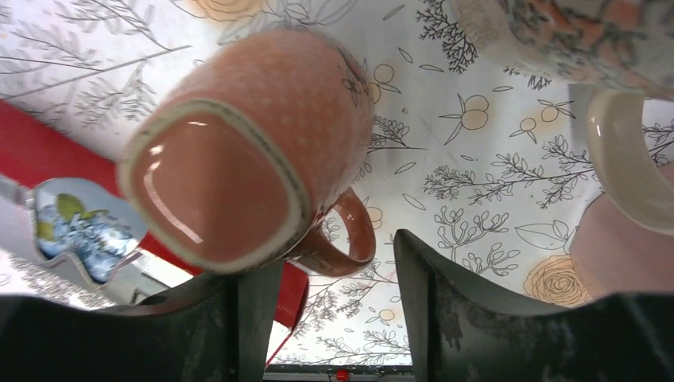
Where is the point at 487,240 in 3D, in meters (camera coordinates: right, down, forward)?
(0.075, 0.023, 0.175)

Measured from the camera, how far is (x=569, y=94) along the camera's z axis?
140mm

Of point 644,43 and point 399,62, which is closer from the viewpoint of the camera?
point 644,43

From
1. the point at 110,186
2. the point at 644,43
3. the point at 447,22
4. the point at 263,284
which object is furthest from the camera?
the point at 110,186

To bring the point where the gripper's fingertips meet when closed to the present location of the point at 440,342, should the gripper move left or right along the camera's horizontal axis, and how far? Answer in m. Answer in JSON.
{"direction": "right", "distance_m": 0.026}

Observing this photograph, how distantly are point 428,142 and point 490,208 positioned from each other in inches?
1.81

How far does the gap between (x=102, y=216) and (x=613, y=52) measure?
0.188m

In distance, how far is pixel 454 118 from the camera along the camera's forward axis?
0.494ft

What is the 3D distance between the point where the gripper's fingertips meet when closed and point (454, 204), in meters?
0.062

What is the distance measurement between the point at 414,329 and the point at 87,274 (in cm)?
15.8

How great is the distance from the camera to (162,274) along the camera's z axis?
16.0cm

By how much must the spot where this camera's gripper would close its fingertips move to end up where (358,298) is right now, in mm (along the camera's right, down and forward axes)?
(12, 43, 55)

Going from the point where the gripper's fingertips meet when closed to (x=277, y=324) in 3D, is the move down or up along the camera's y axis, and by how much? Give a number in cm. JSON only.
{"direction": "down", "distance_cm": 4.4}

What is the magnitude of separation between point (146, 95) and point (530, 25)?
164 mm

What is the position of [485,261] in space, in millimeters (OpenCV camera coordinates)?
(77, 35, 181)

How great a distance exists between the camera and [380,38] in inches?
5.53

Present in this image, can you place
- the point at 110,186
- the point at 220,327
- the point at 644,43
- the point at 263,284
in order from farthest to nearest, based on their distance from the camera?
the point at 110,186 → the point at 263,284 → the point at 220,327 → the point at 644,43

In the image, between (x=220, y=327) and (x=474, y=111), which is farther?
(x=474, y=111)

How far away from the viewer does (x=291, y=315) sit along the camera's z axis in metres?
0.173

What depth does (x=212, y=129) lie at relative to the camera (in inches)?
3.06

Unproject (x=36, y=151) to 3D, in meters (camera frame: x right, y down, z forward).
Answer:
(-0.145, -0.021, 0.162)

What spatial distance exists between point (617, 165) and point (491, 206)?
54mm

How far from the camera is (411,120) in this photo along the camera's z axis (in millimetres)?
154

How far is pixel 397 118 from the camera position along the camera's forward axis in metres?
0.154

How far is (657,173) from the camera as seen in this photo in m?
0.118

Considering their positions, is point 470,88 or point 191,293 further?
point 470,88

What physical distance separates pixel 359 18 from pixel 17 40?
16.3 centimetres
